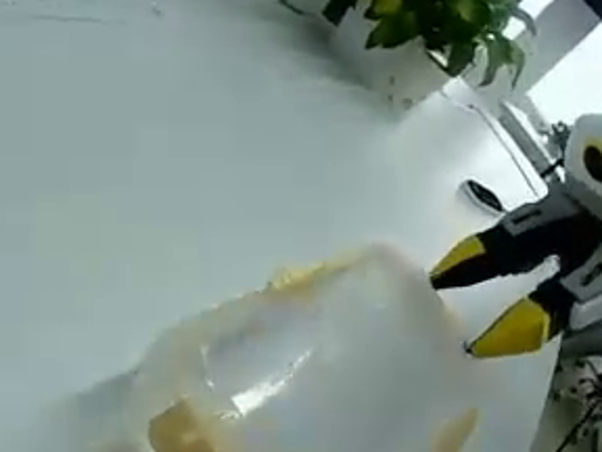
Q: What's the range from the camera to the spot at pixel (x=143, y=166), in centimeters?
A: About 27.8 cm.
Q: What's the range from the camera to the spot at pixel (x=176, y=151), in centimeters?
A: About 30.8 cm.
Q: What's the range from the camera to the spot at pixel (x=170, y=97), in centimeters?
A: About 34.5 cm.
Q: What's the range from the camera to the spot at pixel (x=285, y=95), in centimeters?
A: About 48.3 cm.
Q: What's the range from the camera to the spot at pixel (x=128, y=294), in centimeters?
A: About 21.5 cm.
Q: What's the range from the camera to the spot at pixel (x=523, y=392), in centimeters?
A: About 44.8 cm.
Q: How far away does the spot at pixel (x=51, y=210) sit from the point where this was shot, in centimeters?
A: Close to 21.4 cm.
